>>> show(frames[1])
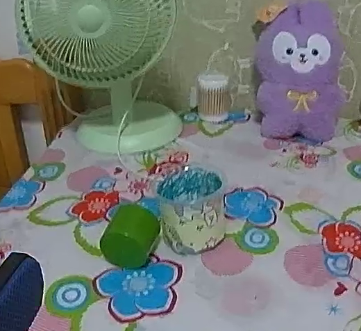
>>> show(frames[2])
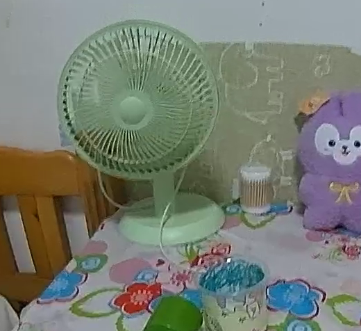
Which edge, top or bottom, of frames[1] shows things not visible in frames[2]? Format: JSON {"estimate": "bottom"}
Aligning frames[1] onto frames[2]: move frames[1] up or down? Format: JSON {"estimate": "down"}
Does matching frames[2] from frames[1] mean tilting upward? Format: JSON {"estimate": "yes"}
